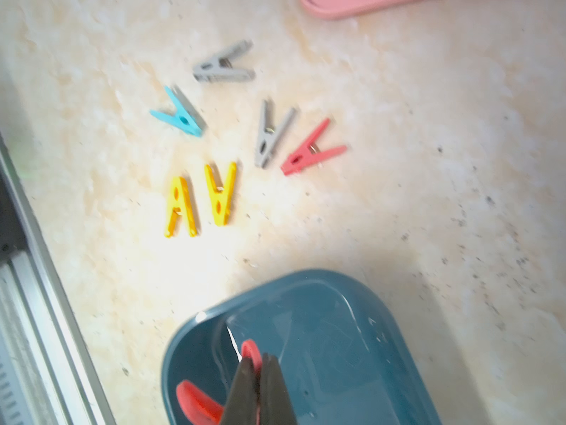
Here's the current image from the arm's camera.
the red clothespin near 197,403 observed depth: 10 centimetres
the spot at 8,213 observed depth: 24 centimetres
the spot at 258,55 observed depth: 23 centimetres
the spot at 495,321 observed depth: 20 centimetres
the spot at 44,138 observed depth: 25 centimetres
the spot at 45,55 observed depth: 26 centimetres
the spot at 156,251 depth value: 23 centimetres
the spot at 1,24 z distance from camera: 27 centimetres
